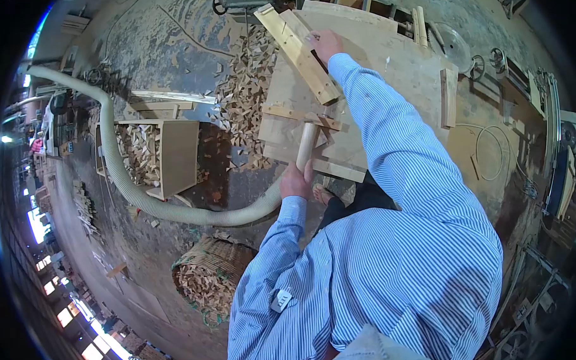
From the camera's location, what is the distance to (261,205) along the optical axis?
1.549m

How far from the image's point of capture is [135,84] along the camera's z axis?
64.01 inches

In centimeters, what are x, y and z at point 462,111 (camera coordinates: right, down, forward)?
(149.8, -61.3, 109.8)

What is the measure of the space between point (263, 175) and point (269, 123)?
98.1 centimetres

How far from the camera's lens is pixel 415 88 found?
18.47 inches

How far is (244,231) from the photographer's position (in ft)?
5.608

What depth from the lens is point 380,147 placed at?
308 mm

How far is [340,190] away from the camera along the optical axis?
144.9cm

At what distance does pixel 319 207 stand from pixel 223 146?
3.058 feet

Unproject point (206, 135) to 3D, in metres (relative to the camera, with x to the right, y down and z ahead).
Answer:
(-0.668, -0.365, 1.479)

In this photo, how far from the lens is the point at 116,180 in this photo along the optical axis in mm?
1022

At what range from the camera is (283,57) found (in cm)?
53.1

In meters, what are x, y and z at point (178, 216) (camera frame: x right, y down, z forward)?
(-1.178, 0.384, 1.820)

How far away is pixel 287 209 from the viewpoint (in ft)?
1.756

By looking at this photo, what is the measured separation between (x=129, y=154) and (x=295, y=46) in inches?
58.91
